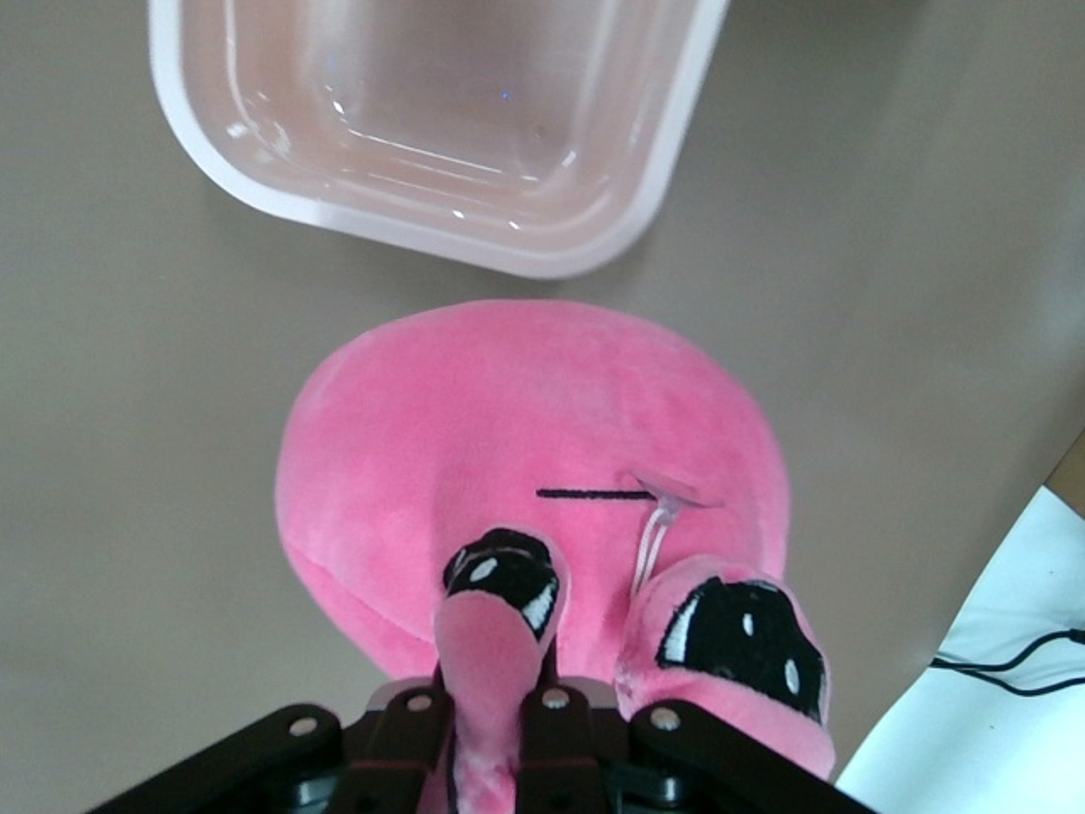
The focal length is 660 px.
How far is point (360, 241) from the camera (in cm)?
45.4
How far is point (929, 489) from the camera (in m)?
0.563
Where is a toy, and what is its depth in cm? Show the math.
Location: (514, 475)
Endpoints: (300, 577), (787, 523)
Size in pixels = √((787 - 300)² + (577 - 523)²) = 490 px
Real size ≈ 15.4 cm
Depth = focal length × real size / size in pixels = 660 × 15.4 / 490 = 20.7 cm
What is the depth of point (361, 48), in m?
0.403
